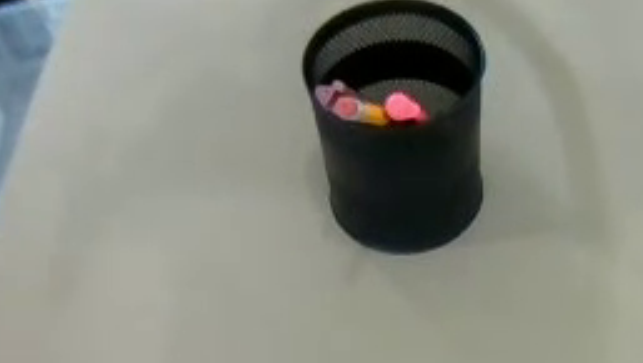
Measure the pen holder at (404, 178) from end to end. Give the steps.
Physical size: about 12.4 cm
Edges: (394, 1), (394, 251)
Apparent size = 251 - 1 = 250 px
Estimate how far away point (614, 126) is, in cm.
49.9
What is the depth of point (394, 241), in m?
0.453
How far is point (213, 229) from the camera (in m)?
0.475
